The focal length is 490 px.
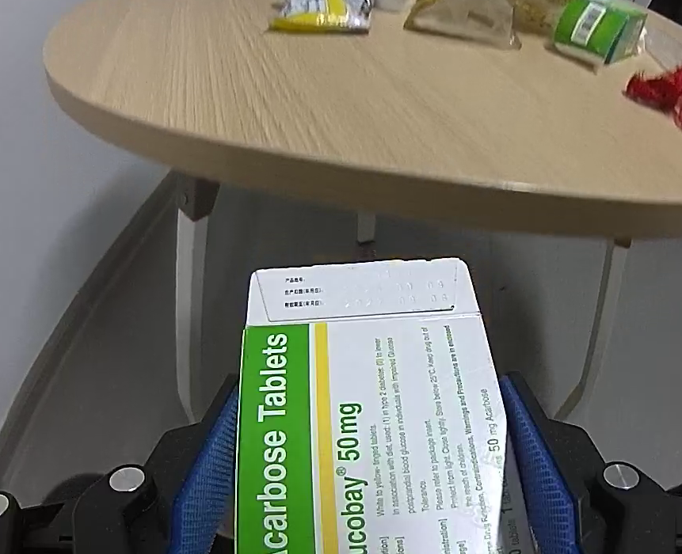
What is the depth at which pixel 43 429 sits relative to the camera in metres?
0.852

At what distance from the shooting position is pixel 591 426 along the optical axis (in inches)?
35.33

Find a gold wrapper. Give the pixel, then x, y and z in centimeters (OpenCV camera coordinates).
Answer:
(463, 1), at (8.3, -19.3, 29.4)

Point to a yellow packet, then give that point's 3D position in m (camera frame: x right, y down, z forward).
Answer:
(320, 5), at (-0.017, -0.197, 0.316)

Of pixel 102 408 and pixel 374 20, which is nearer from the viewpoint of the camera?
pixel 374 20

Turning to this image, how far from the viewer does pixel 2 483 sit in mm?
749

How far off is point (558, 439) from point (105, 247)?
3.995ft

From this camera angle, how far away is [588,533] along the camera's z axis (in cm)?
6.3

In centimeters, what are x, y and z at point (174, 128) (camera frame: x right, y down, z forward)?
(-7.8, -6.9, 21.1)

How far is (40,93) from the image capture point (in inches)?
29.61

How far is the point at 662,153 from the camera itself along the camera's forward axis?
0.218 m

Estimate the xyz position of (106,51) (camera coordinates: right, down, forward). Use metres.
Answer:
(-0.173, -0.162, 0.298)

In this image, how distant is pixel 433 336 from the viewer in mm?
115

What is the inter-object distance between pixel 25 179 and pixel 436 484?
0.955 m

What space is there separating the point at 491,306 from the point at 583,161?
0.965 metres

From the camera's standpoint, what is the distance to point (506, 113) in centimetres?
23.3

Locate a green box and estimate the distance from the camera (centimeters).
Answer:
(599,29), 28.7 centimeters

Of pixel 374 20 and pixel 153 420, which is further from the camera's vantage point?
pixel 153 420

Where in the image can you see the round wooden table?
(361,112)

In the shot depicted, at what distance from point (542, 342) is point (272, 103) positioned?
995 mm

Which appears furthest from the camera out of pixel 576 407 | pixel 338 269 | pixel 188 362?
pixel 576 407
